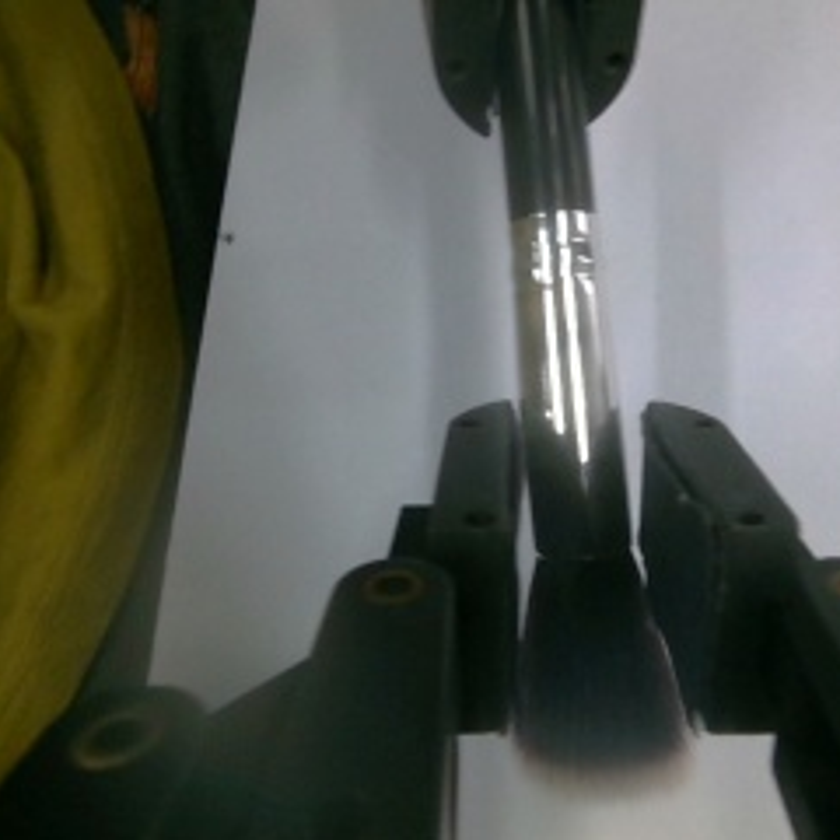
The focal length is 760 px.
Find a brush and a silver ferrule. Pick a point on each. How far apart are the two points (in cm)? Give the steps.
Brush: pixel (600, 712), depth: about 8.4 cm
Silver ferrule: pixel (568, 400), depth: about 8.7 cm
Difference in the image plane: about 3.5 cm
Depth difference = 8.7 - 8.4 = 0.3 cm
Total distance = sqrt(difference in the image plane^2 + depth difference^2) = sqrt(3.5^2 + 0.3^2) = 3.5 cm
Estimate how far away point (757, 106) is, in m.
0.17
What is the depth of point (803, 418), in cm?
15.8
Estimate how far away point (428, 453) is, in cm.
15.5
